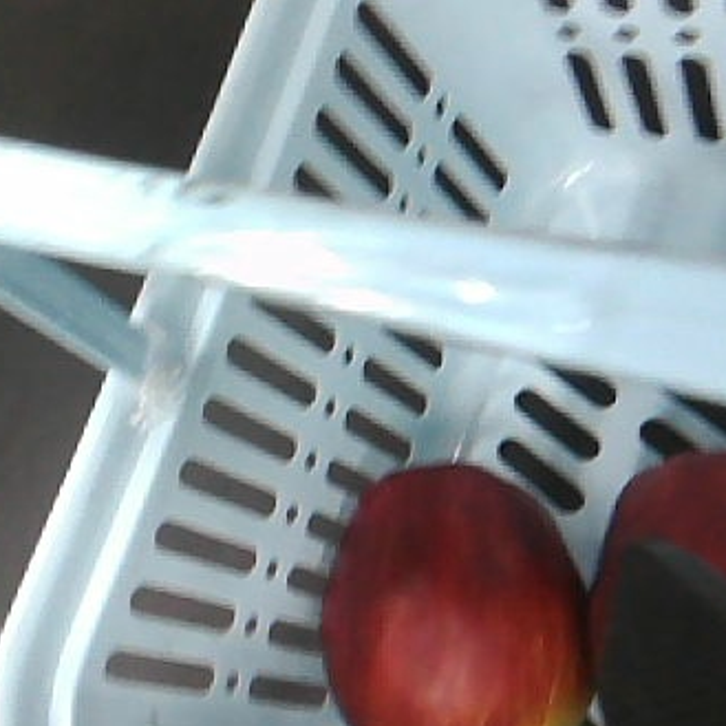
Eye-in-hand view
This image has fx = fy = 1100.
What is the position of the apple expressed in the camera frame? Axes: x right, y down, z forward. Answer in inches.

(2.1, 2.4, 11.1)

